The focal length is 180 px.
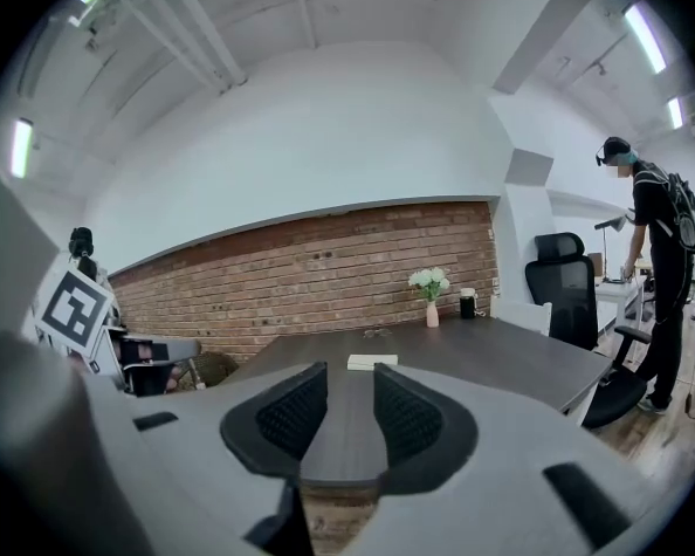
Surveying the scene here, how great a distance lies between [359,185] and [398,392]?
91.4cm

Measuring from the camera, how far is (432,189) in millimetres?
804

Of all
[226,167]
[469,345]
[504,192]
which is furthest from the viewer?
[226,167]

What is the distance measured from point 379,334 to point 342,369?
13.17 inches

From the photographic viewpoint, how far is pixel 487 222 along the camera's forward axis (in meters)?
0.915

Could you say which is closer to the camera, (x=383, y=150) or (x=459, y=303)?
(x=383, y=150)

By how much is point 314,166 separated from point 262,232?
1.614ft

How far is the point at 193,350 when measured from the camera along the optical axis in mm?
175

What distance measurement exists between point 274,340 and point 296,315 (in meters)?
0.190

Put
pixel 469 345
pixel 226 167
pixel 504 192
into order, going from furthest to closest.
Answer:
pixel 226 167 > pixel 504 192 > pixel 469 345

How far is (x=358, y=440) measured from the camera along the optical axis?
10.34 inches

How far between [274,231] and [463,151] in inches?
47.97

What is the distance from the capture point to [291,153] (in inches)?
33.21

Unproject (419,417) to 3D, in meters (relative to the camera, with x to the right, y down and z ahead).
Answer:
(0.032, 0.061, 0.063)

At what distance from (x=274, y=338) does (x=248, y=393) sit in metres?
1.080

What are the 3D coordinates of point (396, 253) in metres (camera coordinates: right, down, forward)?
(0.271, -0.138, 0.960)

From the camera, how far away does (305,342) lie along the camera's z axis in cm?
85.0

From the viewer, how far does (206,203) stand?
886mm

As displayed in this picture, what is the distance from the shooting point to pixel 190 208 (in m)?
0.895

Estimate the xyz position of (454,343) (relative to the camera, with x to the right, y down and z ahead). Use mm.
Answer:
(405, 248, 585)

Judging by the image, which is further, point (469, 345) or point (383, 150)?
point (383, 150)

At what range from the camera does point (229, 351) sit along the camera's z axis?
1.036m
